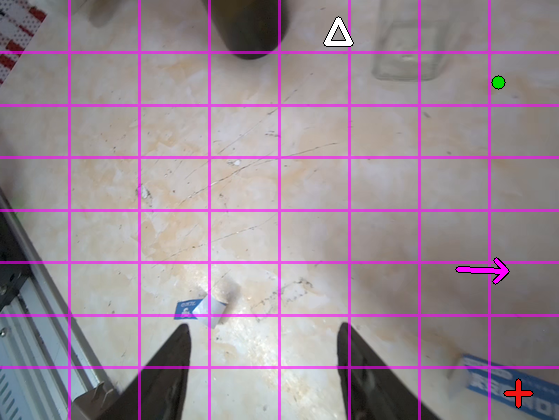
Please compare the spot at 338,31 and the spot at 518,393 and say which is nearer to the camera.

The spot at 518,393

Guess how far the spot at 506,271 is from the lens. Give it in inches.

6.9in

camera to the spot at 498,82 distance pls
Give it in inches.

7.8in

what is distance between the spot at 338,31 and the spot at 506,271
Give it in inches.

9.3in

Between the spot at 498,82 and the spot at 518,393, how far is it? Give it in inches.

8.1in

